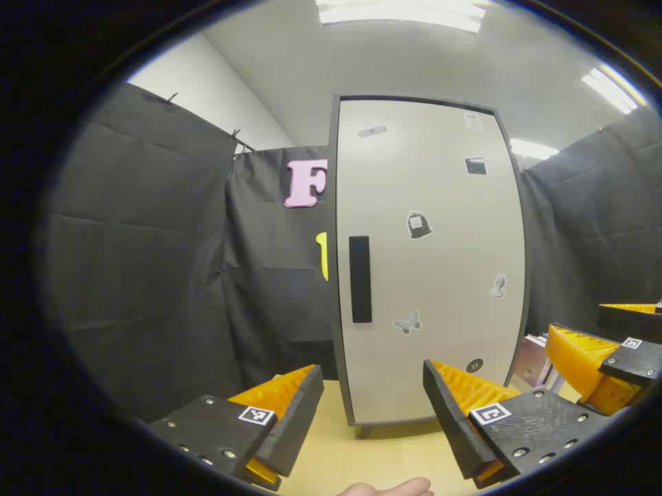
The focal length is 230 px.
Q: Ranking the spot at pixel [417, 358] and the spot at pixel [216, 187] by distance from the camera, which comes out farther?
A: spot at pixel [216, 187]
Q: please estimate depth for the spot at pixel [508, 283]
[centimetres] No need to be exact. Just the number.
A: 35
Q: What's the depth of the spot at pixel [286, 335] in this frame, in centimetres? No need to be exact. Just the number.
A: 110
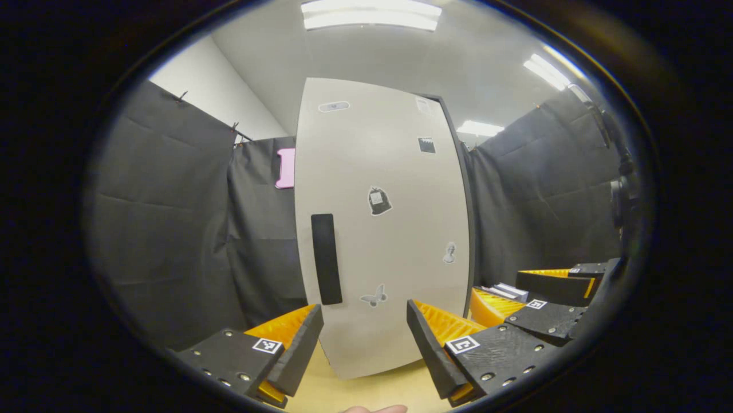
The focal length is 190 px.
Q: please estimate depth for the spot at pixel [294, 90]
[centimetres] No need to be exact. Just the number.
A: 197
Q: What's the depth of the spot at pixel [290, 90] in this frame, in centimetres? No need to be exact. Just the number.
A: 195
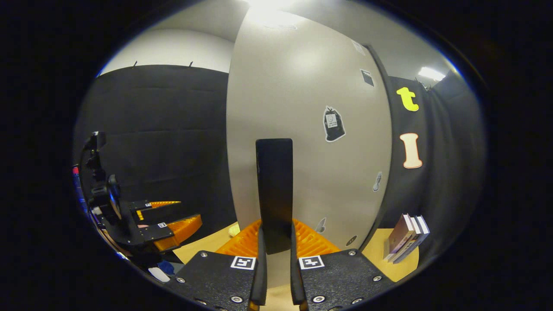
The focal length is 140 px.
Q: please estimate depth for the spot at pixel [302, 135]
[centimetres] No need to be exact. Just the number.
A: 14
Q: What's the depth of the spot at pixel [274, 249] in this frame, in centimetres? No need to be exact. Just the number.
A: 12
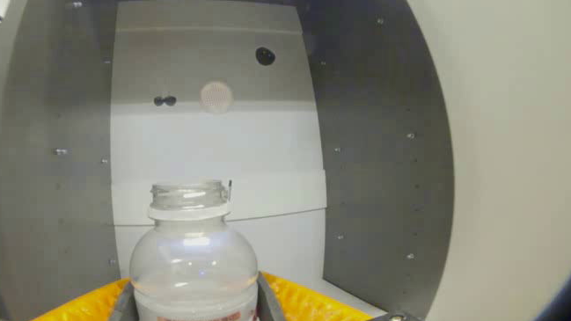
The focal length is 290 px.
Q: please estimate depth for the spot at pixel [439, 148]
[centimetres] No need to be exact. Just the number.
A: 30
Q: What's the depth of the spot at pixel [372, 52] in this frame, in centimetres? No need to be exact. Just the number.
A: 38
